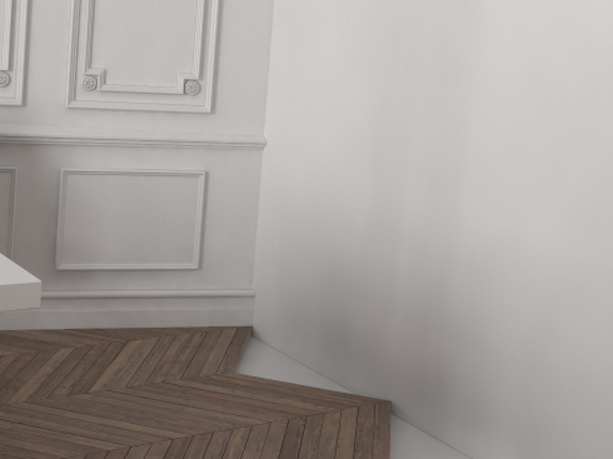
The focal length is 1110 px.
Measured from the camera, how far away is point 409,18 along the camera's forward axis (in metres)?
3.79

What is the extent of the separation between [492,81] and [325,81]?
0.86 m

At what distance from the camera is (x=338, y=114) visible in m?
4.15

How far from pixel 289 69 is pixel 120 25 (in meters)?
0.69

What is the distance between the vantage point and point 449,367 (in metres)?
3.76

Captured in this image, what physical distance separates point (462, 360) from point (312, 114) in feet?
3.73

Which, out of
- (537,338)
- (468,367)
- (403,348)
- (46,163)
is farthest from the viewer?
(46,163)

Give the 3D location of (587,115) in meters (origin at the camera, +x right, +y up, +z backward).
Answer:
(0.80, 0.33, -3.22)

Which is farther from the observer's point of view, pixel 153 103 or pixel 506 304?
pixel 153 103

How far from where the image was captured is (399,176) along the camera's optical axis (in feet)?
12.8

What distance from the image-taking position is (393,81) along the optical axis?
153 inches

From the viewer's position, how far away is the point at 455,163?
12.0ft

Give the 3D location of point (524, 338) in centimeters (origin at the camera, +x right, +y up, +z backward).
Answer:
(66, -32, -349)

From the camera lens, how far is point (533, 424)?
11.4 feet

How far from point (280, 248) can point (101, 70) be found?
101 centimetres

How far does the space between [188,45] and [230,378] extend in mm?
1310

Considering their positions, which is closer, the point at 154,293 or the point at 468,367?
the point at 468,367

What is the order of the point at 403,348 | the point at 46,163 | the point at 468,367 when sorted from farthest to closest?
the point at 46,163 > the point at 403,348 > the point at 468,367

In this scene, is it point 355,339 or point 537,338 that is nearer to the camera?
point 537,338

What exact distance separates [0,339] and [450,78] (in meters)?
1.97

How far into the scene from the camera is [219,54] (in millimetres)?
4411

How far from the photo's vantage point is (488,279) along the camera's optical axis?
3.59 meters

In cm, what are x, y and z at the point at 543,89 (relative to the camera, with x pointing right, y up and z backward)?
(71, 42, -334)
